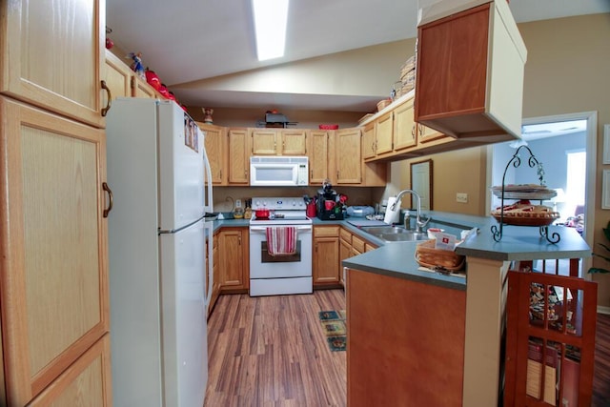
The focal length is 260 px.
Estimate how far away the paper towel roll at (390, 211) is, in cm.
229.1
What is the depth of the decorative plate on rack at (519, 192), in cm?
113.6
